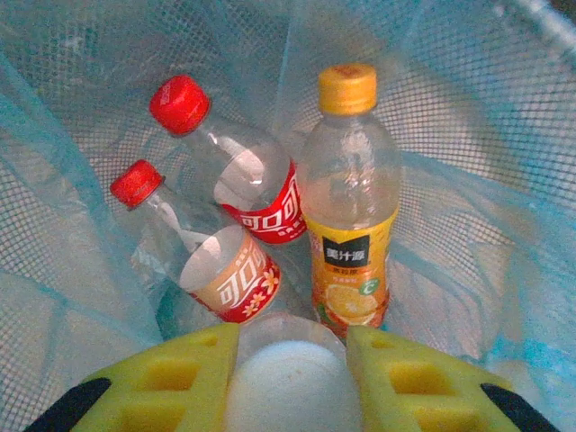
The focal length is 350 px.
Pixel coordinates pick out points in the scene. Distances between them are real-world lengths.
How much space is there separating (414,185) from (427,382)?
16.4cm

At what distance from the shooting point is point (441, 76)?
0.161 meters

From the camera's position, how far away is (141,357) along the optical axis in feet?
0.232

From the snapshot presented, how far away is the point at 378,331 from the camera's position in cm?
8.4

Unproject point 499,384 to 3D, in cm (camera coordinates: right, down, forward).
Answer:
(3.8, 3.0, 6.2)

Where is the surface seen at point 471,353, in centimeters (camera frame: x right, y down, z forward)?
(9.9, 7.5, 18.8)

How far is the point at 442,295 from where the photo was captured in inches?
8.45

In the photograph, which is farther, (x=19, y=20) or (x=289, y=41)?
(x=289, y=41)

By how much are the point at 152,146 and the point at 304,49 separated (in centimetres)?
11.5

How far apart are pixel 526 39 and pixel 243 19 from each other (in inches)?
4.83

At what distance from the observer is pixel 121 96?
0.182 meters

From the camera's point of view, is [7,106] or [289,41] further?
[289,41]

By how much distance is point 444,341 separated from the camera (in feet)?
0.685

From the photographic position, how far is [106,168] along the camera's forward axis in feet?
0.667

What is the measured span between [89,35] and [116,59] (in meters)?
0.017

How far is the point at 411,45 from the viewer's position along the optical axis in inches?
6.26

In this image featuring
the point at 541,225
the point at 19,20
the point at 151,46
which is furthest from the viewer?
the point at 151,46
